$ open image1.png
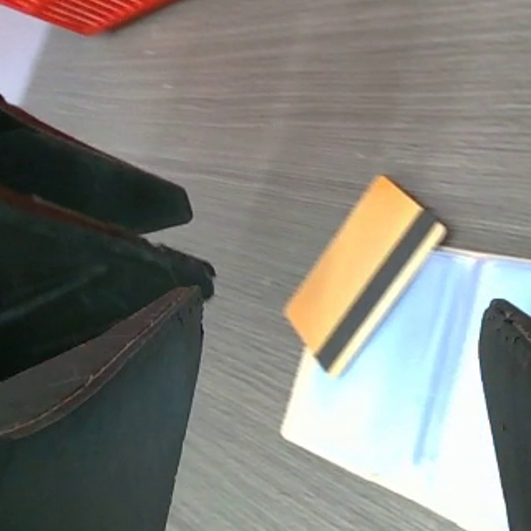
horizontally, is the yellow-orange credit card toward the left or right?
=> right
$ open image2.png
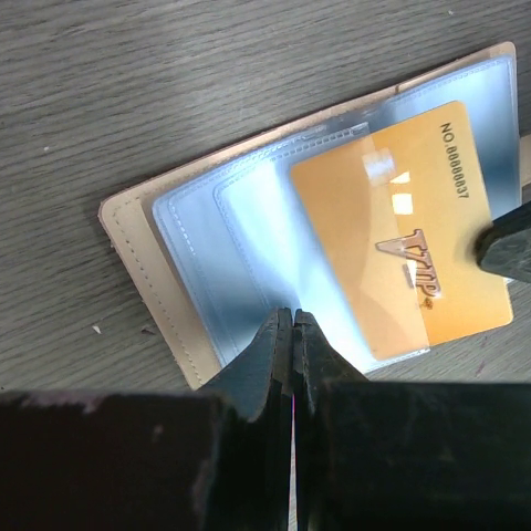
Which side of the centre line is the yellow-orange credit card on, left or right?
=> right
